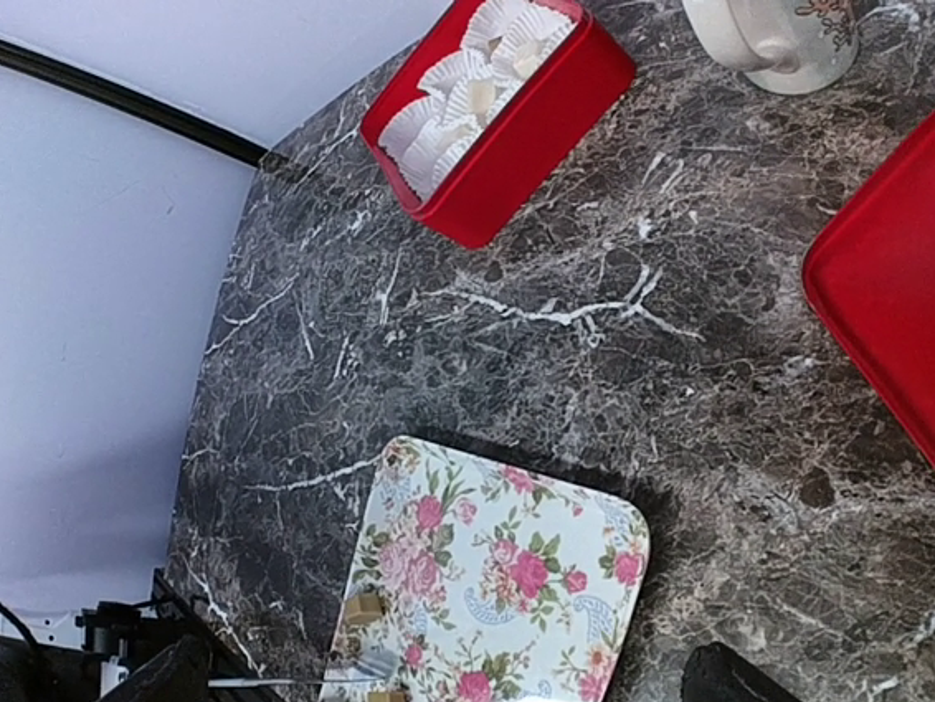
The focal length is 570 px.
Q1. In a y-up frame laid over the photo, is the y component of the offset vector from the red lid toward the mug positive or negative?
A1. positive

Q2. In top-left-origin pixel coordinates, would checking whether the y of the red lid exceeds the y of the mug return true?
A2. yes

